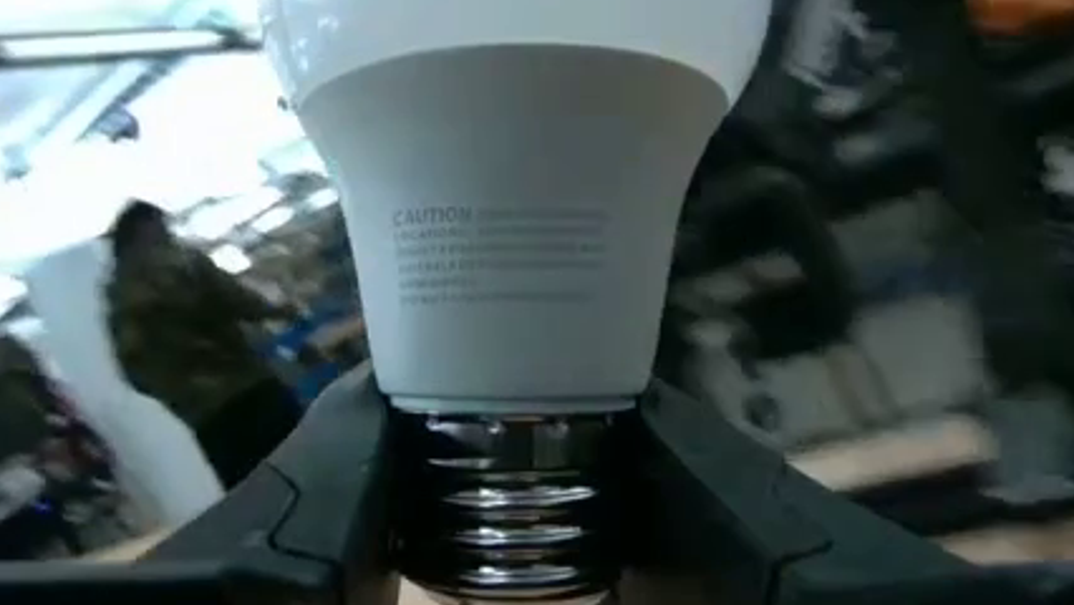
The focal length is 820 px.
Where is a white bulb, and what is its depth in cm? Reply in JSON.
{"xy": [515, 49], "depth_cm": 7.9}
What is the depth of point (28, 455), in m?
2.47
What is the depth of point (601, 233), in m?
0.09
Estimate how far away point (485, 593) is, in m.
0.08
